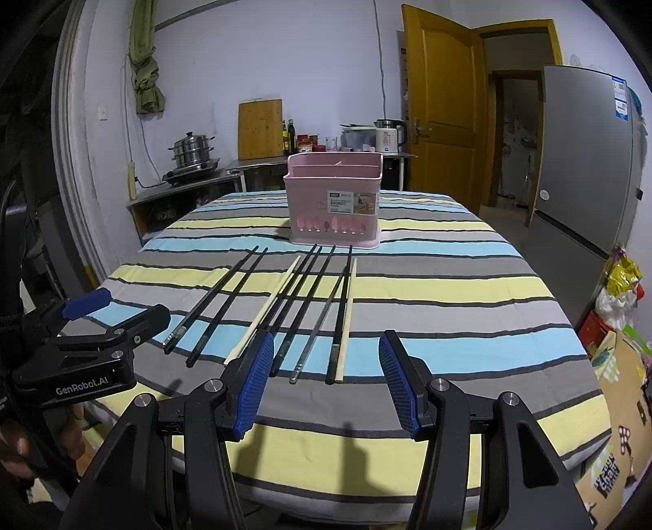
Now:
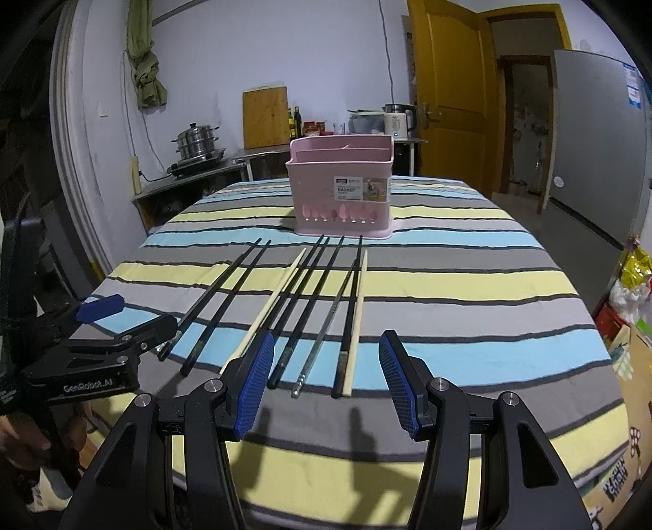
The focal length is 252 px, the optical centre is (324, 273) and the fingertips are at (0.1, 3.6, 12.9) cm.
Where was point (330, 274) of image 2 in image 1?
[323, 279]
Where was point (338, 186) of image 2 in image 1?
[331, 200]
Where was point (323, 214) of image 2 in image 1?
[316, 225]
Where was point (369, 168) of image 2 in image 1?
[360, 184]
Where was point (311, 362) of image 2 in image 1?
[306, 353]
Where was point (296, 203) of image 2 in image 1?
[291, 215]
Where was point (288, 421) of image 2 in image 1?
[287, 404]
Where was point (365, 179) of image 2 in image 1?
[356, 194]
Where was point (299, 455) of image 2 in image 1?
[298, 432]
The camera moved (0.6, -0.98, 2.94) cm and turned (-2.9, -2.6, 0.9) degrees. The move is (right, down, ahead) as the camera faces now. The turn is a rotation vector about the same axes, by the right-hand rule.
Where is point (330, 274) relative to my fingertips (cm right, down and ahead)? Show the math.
In image 1: (323, 279)
Lens distortion: small
Corrected for the turn = (323, 279) rotated by (2.9, 2.6, -0.9) degrees = (334, 266)
Disparity in y = 266 - 274 = -8 px, too small to triangulate
Depth by eye ~ 28.6 cm
Right of the camera = (x - centre x) * depth / focal length = (330 - 324) * 28.6 / 252 = 0.7 cm
Down from the camera = (y - centre y) * depth / focal length = (274 - 273) * 28.6 / 252 = 0.1 cm
From the fingertips = (right, down, depth) - fingertips = (0.7, 0.1, 28.6) - (0.1, 3.6, 12.9) = (0.6, -3.5, 15.7) cm
Between the fingers? no
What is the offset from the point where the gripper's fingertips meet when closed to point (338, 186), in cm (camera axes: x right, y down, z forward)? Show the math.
In image 1: (331, 200)
Lens distortion: small
Corrected for the turn = (331, 200) rotated by (2.9, 2.6, -0.9) degrees = (341, 186)
Disparity in x = 341 - 338 = 3 px, too small to triangulate
Depth by eye ~ 32.0 cm
Right of the camera ~ 1.9 cm
Down from the camera ~ -11.6 cm
From the fingertips = (right, down, depth) - fingertips = (1.9, -11.6, 32.0) - (0.1, 3.6, 12.9) = (1.8, -15.2, 19.1) cm
Between the fingers? no
